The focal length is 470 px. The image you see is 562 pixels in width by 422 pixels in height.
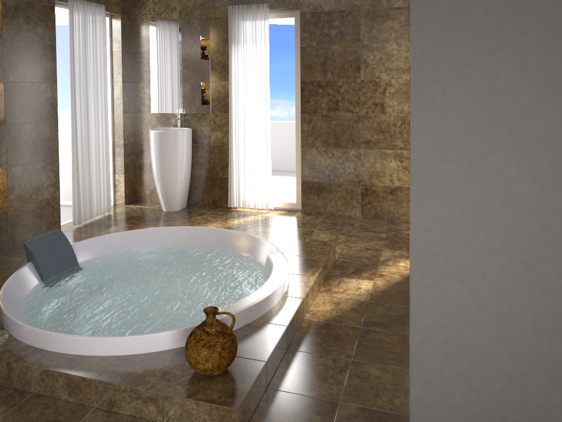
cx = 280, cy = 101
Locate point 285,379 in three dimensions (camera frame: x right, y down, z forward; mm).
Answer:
(19, 1304, 2226)

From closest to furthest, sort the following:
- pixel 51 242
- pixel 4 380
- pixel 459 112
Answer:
1. pixel 459 112
2. pixel 4 380
3. pixel 51 242

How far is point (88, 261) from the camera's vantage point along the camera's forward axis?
3511 mm

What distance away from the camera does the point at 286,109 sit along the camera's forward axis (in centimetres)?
2029

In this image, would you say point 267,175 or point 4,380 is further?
point 267,175

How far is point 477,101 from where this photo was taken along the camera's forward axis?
969 millimetres

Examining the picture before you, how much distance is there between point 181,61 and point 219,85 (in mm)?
541

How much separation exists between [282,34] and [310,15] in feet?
50.2

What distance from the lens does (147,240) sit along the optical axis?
3.85 metres

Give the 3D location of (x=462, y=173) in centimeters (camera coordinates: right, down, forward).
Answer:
(38, 15, 98)

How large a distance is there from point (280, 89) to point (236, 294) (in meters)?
17.3

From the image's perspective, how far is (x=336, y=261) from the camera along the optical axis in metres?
3.70

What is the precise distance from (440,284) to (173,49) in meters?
4.83

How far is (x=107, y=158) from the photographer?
511 cm

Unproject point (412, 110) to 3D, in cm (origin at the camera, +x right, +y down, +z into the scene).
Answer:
(28, 2, 101)

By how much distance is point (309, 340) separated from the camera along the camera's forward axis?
8.41ft

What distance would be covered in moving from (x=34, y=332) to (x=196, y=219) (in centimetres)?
262

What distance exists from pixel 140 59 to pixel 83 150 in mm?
1333

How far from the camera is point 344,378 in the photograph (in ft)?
7.33

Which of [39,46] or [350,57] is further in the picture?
[350,57]

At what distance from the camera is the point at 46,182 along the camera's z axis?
14.4ft

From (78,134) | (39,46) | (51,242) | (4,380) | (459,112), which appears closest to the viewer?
(459,112)

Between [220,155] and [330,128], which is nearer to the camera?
[330,128]
